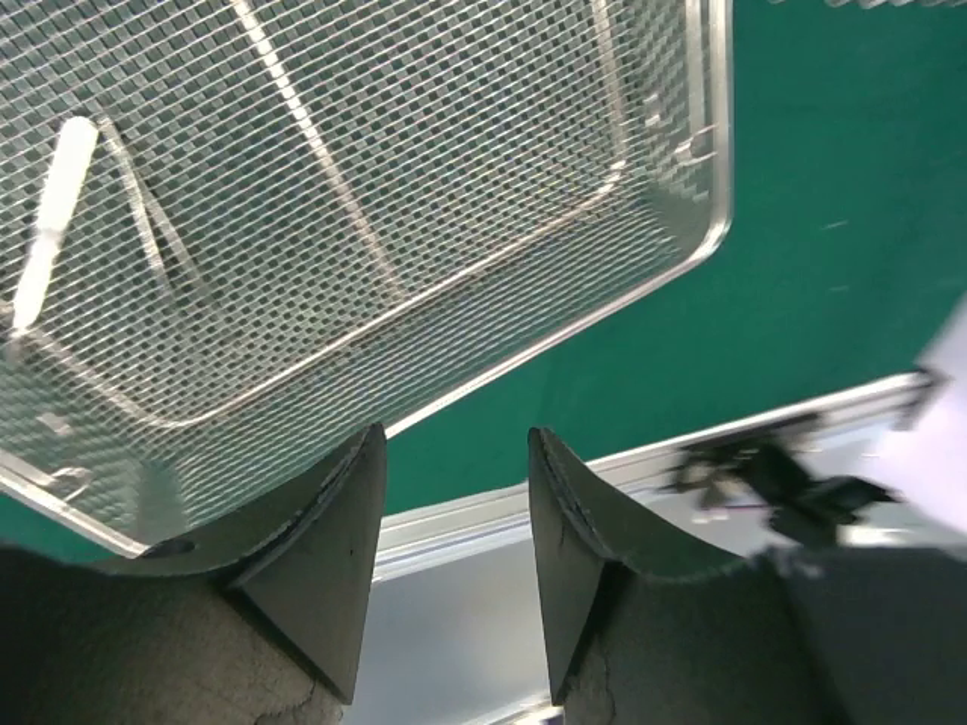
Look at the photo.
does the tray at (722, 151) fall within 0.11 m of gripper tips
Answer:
no
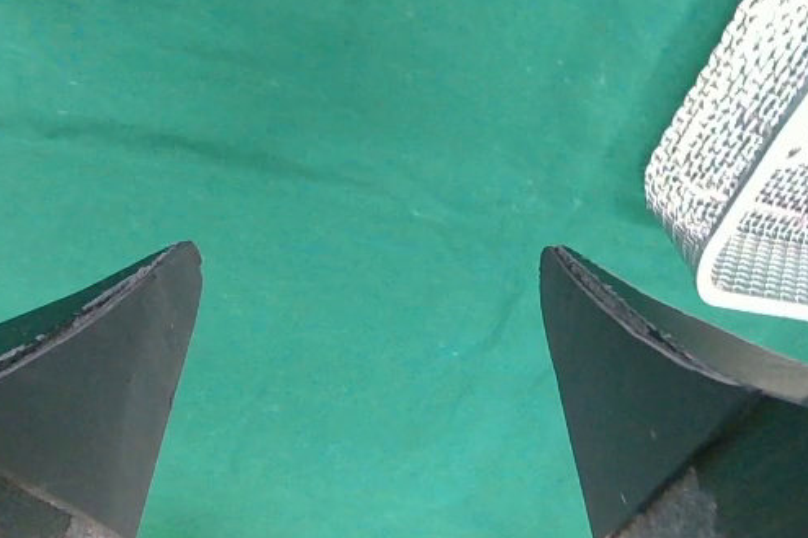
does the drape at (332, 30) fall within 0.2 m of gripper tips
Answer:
yes
